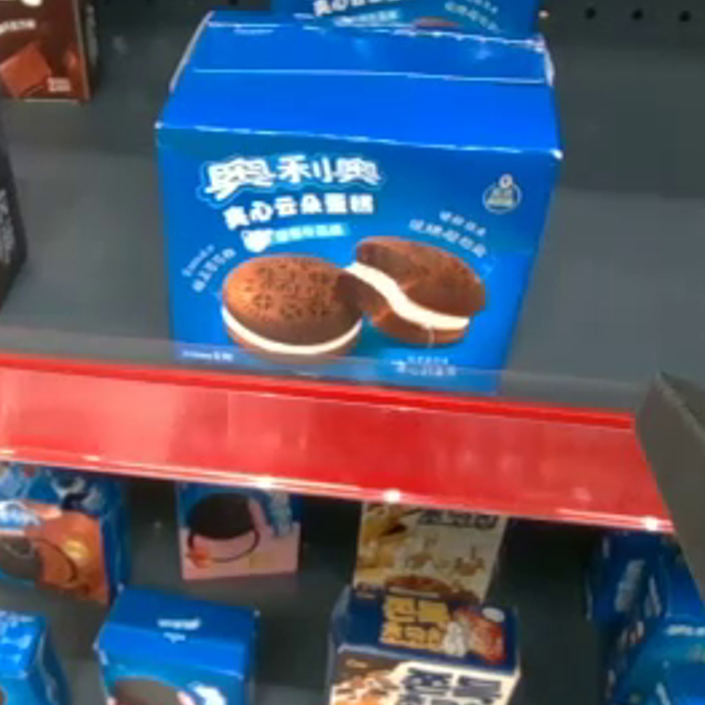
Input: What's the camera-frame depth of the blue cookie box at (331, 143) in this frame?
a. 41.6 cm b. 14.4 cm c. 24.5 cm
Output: c
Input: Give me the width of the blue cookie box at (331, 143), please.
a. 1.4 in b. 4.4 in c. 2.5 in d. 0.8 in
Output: b
